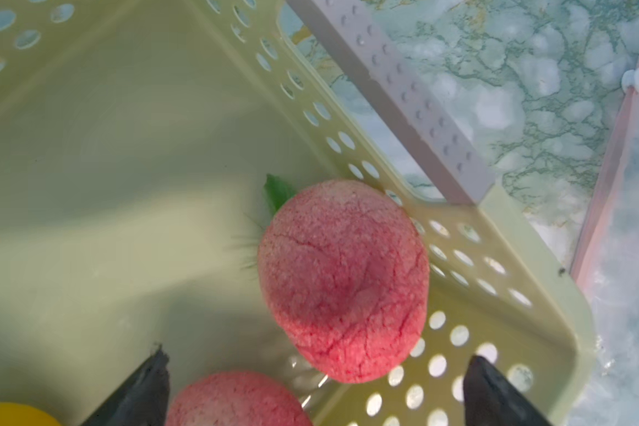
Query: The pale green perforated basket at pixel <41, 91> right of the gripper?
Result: no
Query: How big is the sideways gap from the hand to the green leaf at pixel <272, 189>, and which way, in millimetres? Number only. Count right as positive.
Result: -17
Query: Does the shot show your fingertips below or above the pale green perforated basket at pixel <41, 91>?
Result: below
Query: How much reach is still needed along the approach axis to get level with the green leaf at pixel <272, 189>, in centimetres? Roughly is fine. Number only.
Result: 9
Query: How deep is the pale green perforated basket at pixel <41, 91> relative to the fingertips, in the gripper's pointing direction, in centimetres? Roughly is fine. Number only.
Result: 9
